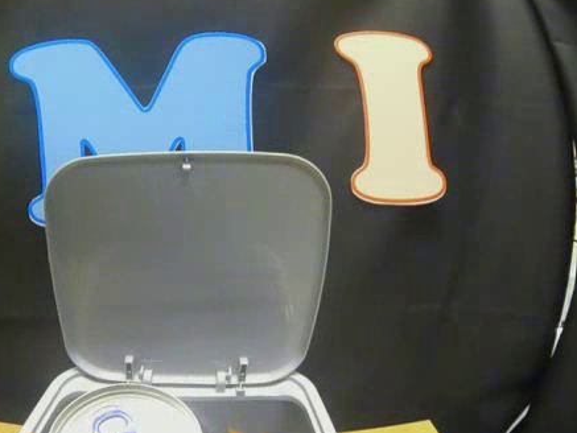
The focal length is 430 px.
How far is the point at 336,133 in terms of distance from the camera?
620 mm

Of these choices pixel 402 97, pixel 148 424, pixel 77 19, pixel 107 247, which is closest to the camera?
pixel 148 424

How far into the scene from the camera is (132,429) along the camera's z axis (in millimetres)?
109

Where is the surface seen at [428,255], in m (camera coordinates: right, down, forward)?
(0.239, 0.065, 0.685)

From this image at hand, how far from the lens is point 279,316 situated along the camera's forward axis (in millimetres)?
307

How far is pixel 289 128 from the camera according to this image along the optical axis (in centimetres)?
59.8

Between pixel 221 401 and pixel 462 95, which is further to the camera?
pixel 462 95

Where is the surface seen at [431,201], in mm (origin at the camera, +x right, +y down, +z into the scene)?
(240, -33, 678)

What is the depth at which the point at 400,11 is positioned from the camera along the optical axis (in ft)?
2.11

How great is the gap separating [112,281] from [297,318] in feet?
0.46

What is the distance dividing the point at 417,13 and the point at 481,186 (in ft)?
1.14

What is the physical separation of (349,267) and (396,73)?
1.168ft

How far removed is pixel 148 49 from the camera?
525 mm

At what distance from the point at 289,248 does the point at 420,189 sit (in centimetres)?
43.8

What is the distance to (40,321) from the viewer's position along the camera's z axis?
1.680ft

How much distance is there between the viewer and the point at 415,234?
2.211 ft

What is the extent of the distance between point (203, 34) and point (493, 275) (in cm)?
65.2

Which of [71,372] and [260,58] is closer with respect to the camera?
[71,372]

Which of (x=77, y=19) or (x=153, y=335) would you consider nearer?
(x=153, y=335)

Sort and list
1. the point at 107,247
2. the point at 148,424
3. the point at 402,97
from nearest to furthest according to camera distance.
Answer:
the point at 148,424 → the point at 107,247 → the point at 402,97

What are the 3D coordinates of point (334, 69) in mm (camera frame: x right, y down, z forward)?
(85, -250, 613)

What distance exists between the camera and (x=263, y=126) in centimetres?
58.7

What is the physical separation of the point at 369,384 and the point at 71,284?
0.58 meters
